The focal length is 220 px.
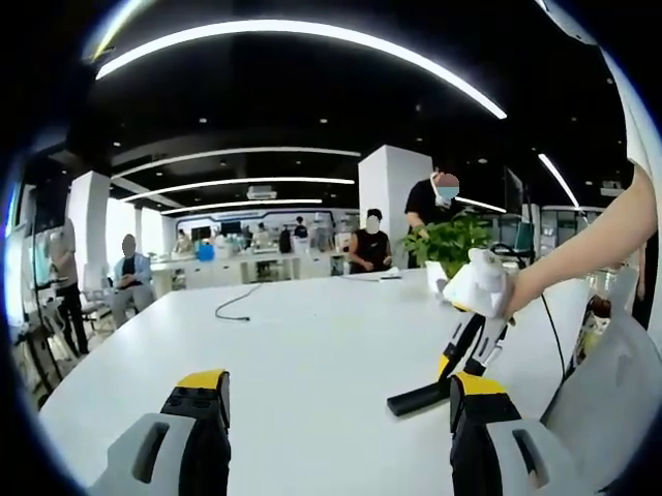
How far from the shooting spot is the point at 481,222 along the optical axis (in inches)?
28.52

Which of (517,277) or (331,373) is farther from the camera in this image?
(331,373)

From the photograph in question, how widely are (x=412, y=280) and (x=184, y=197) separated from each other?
19.562 feet

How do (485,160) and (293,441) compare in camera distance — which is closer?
(293,441)

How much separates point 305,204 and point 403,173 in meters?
2.76

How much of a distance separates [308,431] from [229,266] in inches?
101.10

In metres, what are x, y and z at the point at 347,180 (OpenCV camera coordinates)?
(0.103, -2.111, 5.005)

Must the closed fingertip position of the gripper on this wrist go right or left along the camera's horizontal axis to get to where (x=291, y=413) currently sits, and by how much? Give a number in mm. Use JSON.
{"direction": "left", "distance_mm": 67}

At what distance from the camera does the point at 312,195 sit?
5.18 meters

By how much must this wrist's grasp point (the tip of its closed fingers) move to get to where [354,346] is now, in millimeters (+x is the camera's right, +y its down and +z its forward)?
(27, 117, 318)

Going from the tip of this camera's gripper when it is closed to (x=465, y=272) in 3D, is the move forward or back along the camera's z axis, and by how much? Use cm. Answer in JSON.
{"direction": "forward", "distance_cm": 10.6}

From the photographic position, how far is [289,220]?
506.3cm

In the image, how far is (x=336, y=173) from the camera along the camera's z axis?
480.2 centimetres

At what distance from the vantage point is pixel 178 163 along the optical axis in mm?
2937

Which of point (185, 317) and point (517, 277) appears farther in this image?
point (185, 317)

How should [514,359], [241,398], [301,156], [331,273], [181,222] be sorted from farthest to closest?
[181,222] > [301,156] > [331,273] > [514,359] > [241,398]

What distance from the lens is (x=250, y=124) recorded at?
2.43m

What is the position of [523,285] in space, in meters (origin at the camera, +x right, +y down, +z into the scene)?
(0.226, 0.023, 0.204)

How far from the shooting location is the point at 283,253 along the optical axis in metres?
3.35

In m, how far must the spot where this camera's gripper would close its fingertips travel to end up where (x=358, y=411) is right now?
0.19

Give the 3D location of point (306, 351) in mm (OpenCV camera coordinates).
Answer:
(-74, 172, 421)

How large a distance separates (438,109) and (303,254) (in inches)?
109.20

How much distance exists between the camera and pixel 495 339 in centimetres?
21.7

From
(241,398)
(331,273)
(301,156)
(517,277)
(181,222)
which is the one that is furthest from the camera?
(181,222)

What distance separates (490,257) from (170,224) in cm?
645.1

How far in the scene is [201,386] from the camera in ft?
0.23

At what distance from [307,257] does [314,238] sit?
0.92 m
